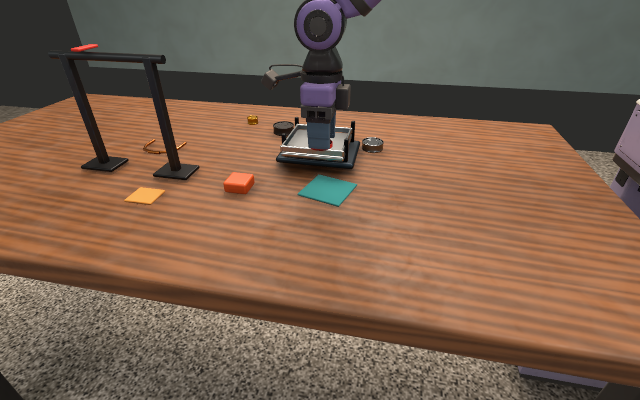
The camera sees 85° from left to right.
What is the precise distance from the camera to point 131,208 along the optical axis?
66.3cm

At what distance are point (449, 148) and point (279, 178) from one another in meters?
0.441

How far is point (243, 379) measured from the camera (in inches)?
47.56

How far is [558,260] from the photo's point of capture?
0.540m

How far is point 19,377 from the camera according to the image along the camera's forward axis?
3.988ft

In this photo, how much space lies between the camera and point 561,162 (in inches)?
32.29

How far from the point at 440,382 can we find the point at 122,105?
1.426 metres

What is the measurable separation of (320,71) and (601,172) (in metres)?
2.733

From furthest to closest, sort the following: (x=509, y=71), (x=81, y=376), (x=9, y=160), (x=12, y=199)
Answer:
(x=509, y=71)
(x=81, y=376)
(x=9, y=160)
(x=12, y=199)

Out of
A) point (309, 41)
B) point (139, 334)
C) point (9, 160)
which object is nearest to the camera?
point (309, 41)

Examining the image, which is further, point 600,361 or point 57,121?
point 57,121

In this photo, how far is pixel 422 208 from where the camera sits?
66.1cm

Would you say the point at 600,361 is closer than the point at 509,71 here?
Yes

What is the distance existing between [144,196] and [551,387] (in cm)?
138.1

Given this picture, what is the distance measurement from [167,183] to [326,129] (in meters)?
0.370

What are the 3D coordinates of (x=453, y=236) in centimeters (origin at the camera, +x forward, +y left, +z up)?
(59.0, -22.4, -6.1)

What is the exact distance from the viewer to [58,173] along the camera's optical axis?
77.9 centimetres

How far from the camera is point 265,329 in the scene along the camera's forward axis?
1378 mm

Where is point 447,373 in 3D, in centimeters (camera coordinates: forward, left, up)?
(122.5, -44.4, -60.4)

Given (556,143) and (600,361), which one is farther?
(556,143)

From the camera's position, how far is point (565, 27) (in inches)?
151.06

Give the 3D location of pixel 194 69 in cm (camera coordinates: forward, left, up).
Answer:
(497.6, 177.4, 184.5)

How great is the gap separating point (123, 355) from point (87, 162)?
2.739ft
